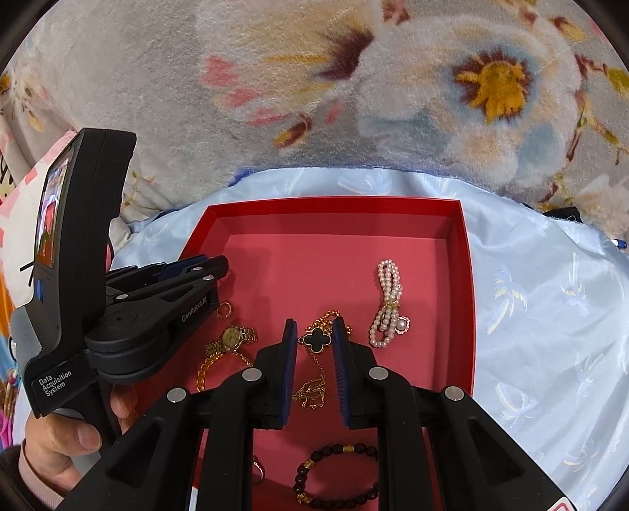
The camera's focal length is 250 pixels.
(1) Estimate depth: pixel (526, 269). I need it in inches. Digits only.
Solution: 6.1
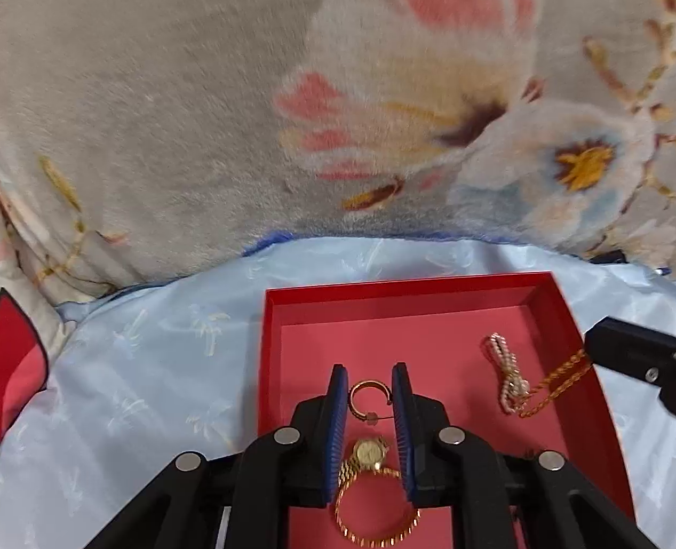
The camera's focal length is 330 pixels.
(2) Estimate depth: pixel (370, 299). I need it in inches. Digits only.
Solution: 10.2
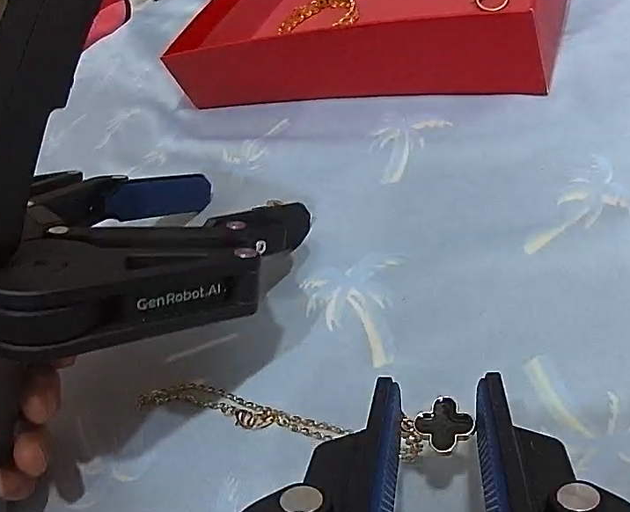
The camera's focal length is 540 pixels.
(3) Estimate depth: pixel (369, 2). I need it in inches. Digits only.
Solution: 14.3
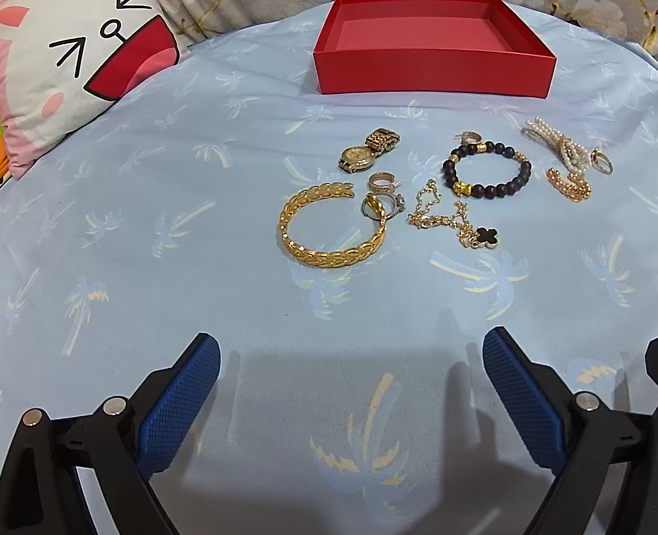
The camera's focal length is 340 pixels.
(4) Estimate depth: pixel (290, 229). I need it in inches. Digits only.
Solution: 7.5
